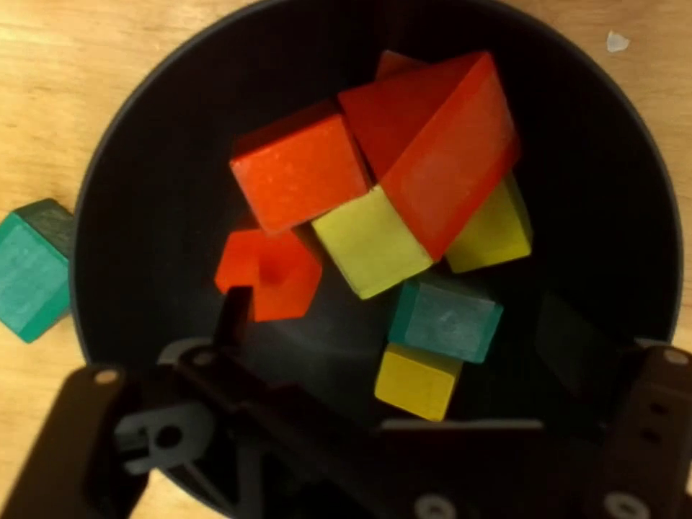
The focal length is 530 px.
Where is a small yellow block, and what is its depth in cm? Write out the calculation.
Position in the image: (419, 382)
Edges: (379, 369), (452, 393)
Size in pixels = sqrt((452 - 379)^2 + (393 - 369)^2) = 77 px
Actual size: about 2.7 cm
Distance = focal length * actual size / size in pixels = 530 * 2.7 / 77 = 18.6 cm
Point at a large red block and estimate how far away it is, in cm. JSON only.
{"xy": [450, 165], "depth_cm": 15.1}
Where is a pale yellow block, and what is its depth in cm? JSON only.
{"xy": [373, 241], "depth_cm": 16.8}
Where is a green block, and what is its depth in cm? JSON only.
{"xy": [450, 318], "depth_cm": 18.6}
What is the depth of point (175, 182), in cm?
17.8
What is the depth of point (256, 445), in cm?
9.1
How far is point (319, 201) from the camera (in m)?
0.164
